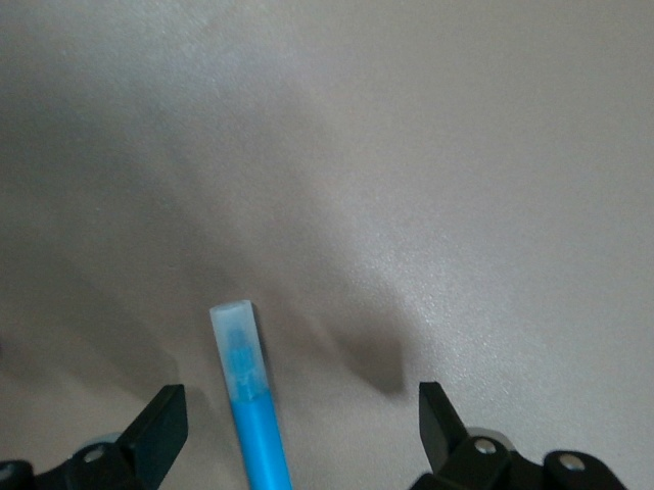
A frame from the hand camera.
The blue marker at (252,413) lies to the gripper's left.
